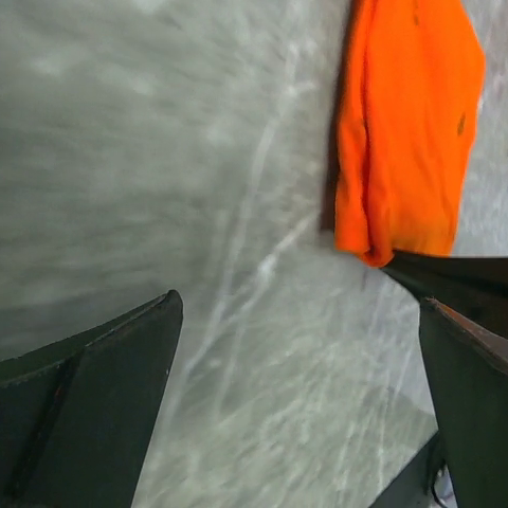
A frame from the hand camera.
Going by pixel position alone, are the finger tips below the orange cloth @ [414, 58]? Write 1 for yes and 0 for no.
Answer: 1.
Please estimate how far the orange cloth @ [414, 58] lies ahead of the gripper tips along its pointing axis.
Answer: 186 mm.
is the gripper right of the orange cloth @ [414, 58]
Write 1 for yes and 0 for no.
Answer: 0
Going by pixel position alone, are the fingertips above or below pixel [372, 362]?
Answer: Above.
